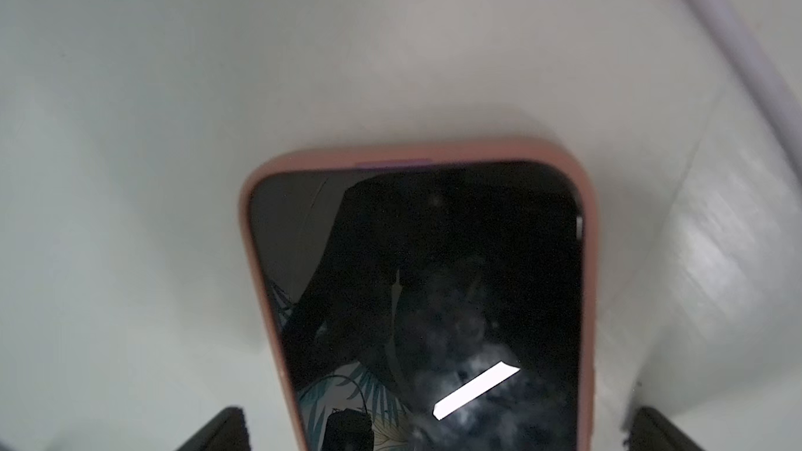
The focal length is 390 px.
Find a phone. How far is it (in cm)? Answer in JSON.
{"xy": [424, 254], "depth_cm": 8.5}
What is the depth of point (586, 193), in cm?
7.8
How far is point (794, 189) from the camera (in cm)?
7.5
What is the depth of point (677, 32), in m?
0.070
